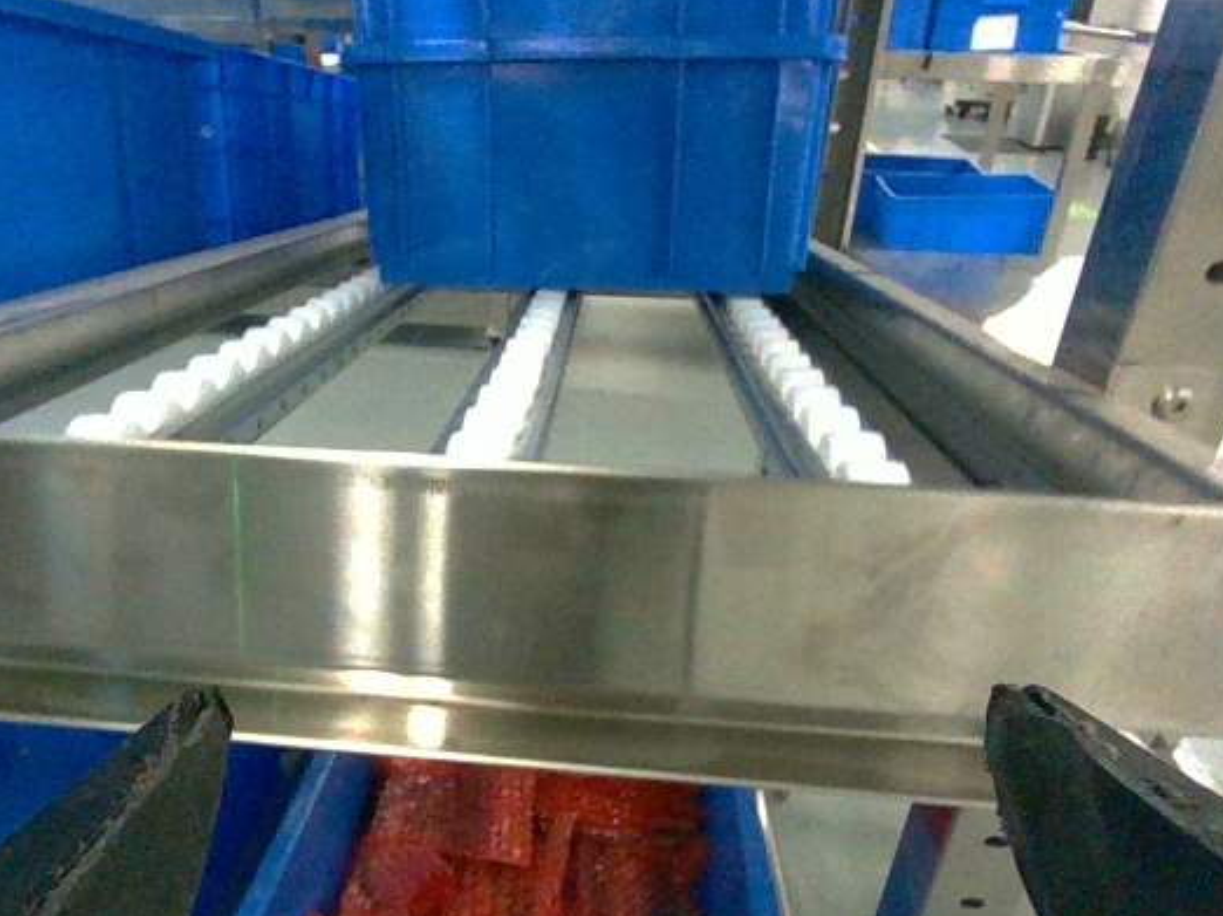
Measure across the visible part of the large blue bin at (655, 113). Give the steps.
Physical span ≈ 32.3 cm
Opposite edges: (364, 113), (825, 113)
Span in the image = 825 - 364 = 461 px
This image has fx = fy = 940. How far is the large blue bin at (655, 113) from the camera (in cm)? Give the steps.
Depth = focal length · physical span / span in the image = 940 · 32.3 / 461 = 65.9 cm
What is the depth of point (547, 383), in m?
0.492
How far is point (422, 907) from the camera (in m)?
0.707
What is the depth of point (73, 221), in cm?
56.3
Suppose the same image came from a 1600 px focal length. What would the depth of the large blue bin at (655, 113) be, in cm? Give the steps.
Depth = focal length · physical span / span in the image = 1600 · 32.3 / 461 = 112.1 cm
